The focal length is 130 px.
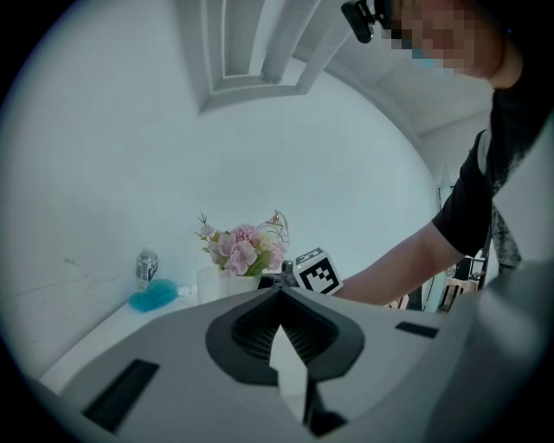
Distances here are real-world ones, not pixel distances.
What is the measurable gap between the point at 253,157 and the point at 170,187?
39.0cm

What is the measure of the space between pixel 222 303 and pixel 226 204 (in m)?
0.505

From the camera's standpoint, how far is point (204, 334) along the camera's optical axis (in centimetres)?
4.3

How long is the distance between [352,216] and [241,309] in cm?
80.0

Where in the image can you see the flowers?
[242, 249]

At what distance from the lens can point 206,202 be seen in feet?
1.651

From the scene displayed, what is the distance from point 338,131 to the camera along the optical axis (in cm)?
70.2

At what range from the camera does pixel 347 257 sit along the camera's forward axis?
2.309ft

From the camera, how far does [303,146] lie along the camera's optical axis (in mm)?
629

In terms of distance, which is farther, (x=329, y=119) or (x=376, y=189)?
(x=376, y=189)

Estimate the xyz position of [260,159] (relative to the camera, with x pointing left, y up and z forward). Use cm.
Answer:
(8.2, 29.3, 56.9)

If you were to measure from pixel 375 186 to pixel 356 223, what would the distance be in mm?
342

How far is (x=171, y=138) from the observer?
1.441 feet

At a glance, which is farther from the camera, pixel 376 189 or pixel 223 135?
pixel 376 189

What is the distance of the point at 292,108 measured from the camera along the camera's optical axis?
617 mm

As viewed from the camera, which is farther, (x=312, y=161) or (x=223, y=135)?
(x=312, y=161)

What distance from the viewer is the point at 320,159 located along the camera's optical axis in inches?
25.86

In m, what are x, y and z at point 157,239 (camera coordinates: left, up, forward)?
(0.517, -0.071, 0.436)
